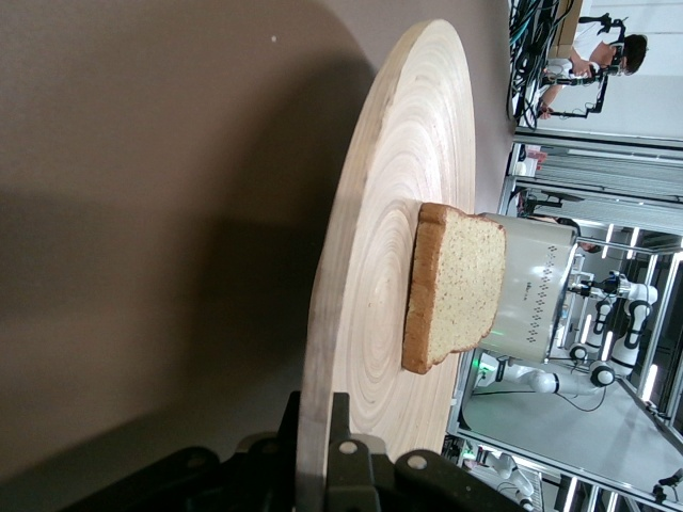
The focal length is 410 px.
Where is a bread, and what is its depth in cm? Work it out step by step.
Position in the image: (458, 283)
Endpoints: (445, 358), (465, 213)
Apparent size = √((465 − 445)² + (358 − 213)²) = 146 px
Physical size ≈ 10.5 cm
Depth = focal length × physical size ÷ apparent size = 410 × 10.5 ÷ 146 = 29.5 cm
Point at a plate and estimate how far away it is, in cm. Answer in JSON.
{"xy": [395, 213], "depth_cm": 23.1}
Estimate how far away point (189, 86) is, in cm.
12.3
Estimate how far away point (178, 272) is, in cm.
13.4
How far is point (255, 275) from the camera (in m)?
0.173
